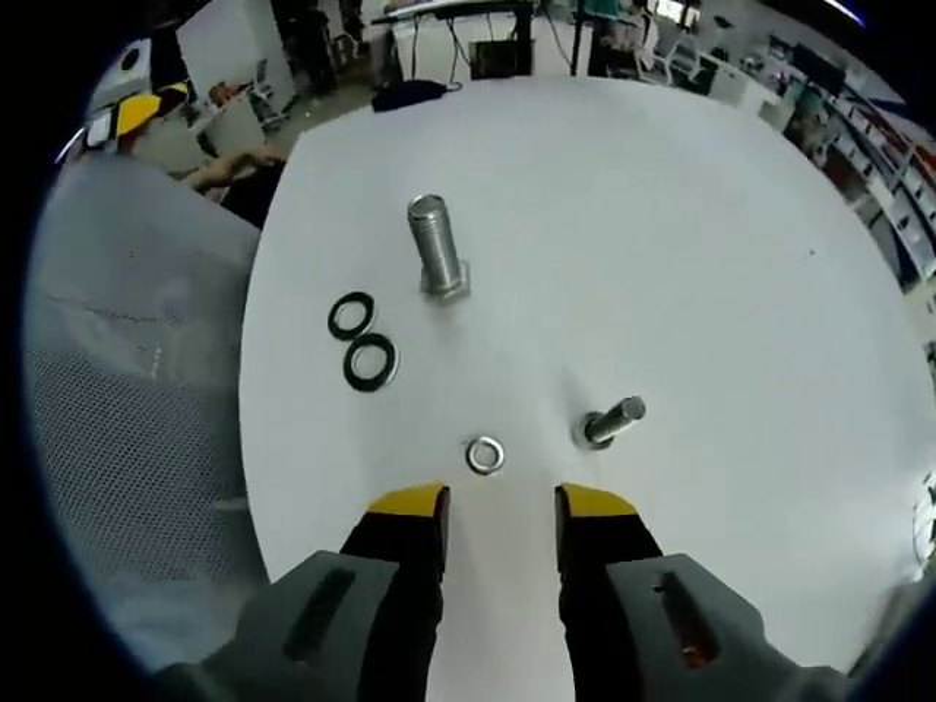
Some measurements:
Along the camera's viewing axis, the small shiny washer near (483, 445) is 14.9cm out.
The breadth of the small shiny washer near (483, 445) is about 1.9cm.
